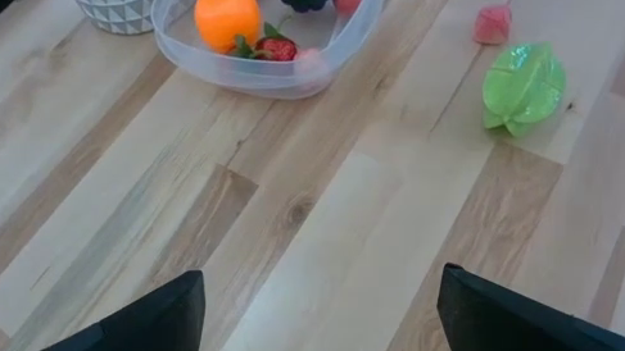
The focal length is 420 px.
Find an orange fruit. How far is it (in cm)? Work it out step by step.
Position in the image: (226, 13)
Edges: (195, 25), (258, 7)
Size in pixels = sqrt((258 - 195)^2 + (25 - 7)^2) = 66 px
True size ≈ 5.1 cm
Distance from the camera = focal length * true size / size in pixels = 420 * 5.1 / 66 = 32.5 cm
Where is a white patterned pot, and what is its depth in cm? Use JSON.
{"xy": [114, 0], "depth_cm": 35.6}
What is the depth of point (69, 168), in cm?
34.0
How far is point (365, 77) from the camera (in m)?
0.336
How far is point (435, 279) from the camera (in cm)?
26.5
